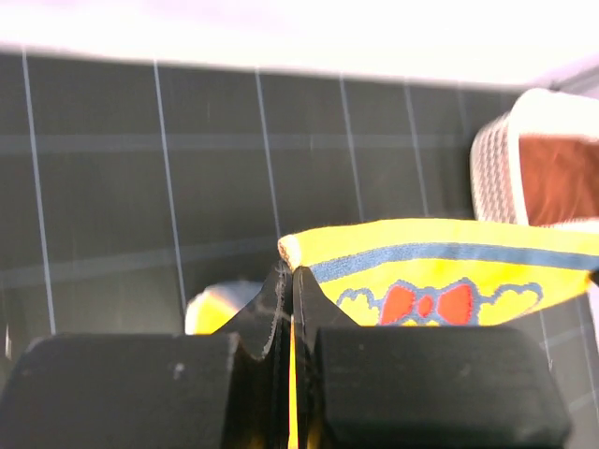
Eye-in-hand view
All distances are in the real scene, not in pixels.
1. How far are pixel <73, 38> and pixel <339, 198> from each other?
About 29.9 cm.
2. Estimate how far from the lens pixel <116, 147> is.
It's roughly 33.0 cm from the lens.
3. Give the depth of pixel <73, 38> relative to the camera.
Pixel <73, 38> sits about 32.0 cm away.
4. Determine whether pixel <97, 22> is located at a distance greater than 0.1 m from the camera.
Yes
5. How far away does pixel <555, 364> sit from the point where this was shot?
Somewhere near 56.7 cm.
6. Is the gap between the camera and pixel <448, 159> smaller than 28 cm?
No
